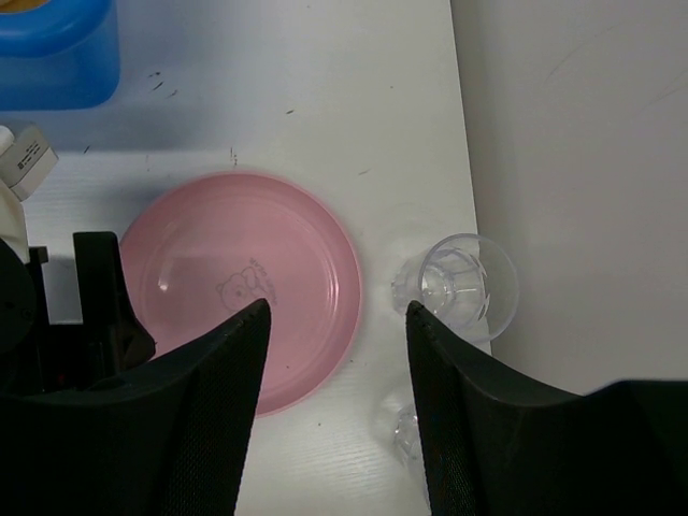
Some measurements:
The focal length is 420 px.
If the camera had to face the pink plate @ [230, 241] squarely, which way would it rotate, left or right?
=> left
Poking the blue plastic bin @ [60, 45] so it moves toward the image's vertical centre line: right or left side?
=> left
